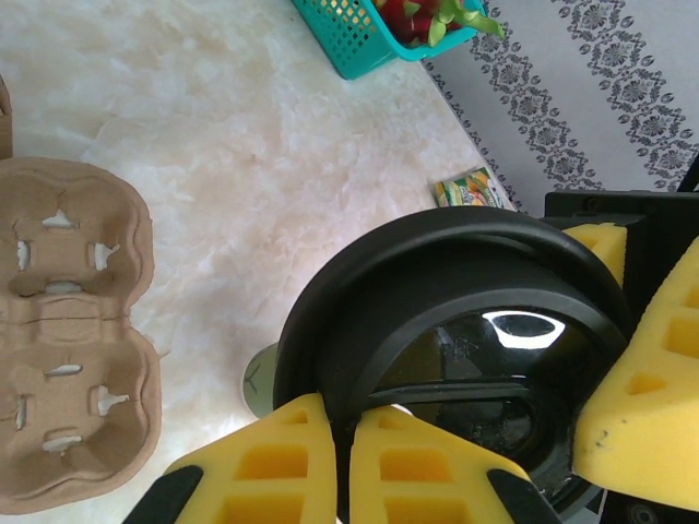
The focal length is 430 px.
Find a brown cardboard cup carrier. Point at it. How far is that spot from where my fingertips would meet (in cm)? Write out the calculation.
Where the fingertips would meet: pixel (345, 422), depth ≈ 9.4 cm
Brown cardboard cup carrier: pixel (79, 371), depth ≈ 30.0 cm
Ahead = object depth - fingertip depth = 30.0 - 9.4 = 20.6 cm
Right of the fingertips ≈ -18.6 cm
Down from the fingertips ≈ 4.1 cm
Straight-line distance = √(ahead² + right² + down²) = √(20.6² + (-18.6)² + 4.1²) = 28.1 cm
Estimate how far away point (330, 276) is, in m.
0.09
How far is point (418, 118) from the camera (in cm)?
62.7
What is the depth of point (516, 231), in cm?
8.8
